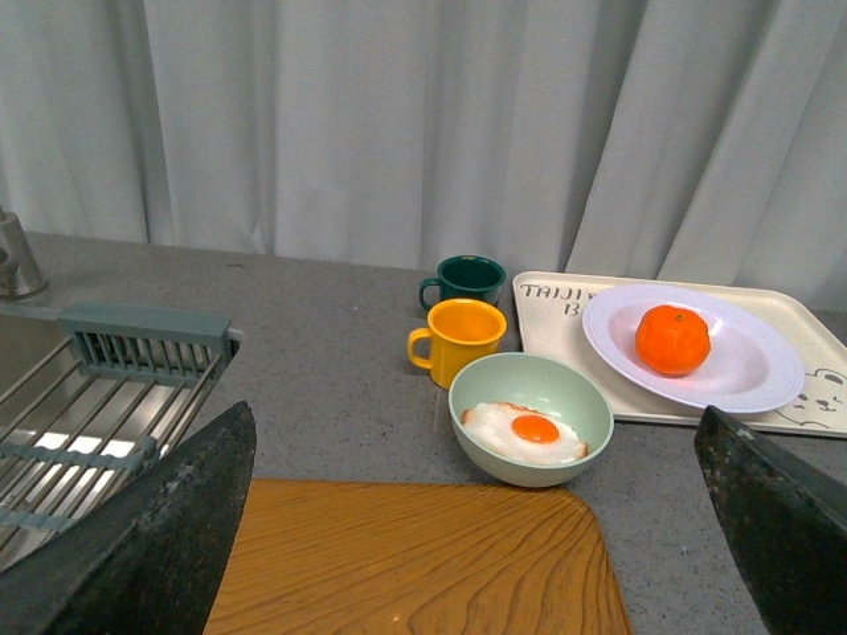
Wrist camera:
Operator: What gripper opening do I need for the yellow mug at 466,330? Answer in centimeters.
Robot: About 8.9 centimeters across.
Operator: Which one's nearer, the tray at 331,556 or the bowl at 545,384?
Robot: That's the tray.
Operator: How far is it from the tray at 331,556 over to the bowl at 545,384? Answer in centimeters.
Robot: I get 23.6 centimeters.
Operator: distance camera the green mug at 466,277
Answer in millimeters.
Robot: Somewhere near 615 millimeters.
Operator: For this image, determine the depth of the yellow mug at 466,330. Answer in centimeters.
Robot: It's roughly 53.1 centimeters from the lens.
